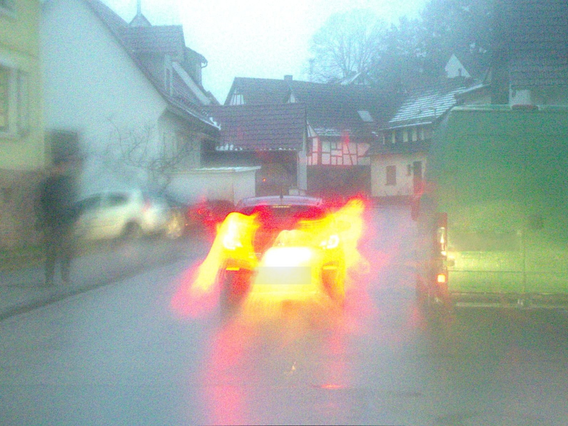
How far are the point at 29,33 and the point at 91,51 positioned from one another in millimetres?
18529

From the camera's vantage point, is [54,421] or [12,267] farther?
[12,267]

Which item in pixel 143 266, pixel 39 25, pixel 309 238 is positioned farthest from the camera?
pixel 39 25

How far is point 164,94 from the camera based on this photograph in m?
46.9

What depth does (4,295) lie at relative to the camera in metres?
16.6

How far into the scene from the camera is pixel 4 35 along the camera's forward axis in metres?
27.3

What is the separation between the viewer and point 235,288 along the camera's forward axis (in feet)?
48.3

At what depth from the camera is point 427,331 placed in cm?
1299

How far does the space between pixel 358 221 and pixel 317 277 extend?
83 cm

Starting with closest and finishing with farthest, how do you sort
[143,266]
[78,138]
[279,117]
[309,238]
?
1. [309,238]
2. [143,266]
3. [78,138]
4. [279,117]

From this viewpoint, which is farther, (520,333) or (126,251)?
(126,251)

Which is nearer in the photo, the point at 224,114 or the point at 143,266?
the point at 143,266

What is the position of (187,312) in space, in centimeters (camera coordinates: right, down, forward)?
(-117, 120, 1480)

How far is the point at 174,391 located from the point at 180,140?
40869mm

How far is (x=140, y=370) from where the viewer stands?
10442mm

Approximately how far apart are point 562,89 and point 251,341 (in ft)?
76.3

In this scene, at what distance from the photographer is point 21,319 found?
47.3 feet

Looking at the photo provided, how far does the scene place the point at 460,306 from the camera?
12.9m

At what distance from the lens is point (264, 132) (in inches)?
2349

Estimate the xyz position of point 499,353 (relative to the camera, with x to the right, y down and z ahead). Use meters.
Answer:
(2.13, 1.38, 11.99)

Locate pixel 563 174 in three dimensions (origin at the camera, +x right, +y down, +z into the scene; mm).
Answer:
(2945, -404, 12806)

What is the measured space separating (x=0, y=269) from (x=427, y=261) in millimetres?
10607

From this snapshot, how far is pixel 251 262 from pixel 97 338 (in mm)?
2587
